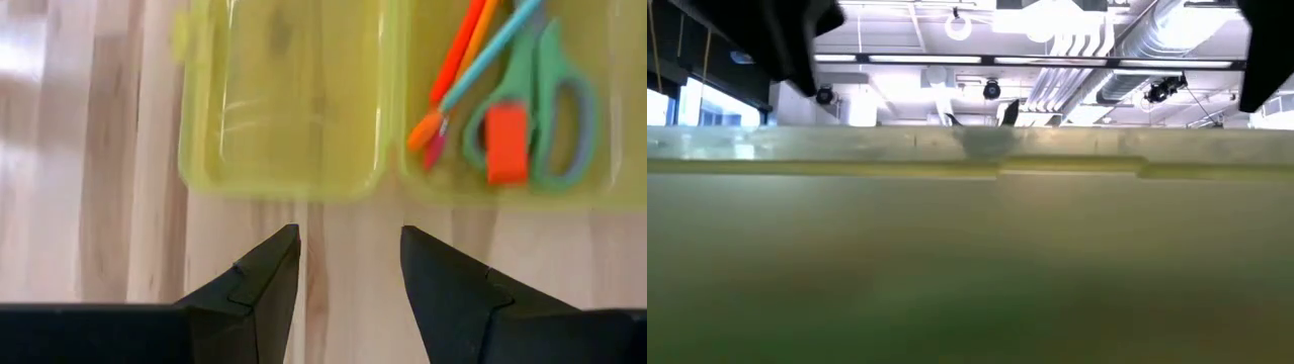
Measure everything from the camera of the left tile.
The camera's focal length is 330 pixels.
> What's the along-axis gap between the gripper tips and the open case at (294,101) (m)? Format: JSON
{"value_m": 0.135}
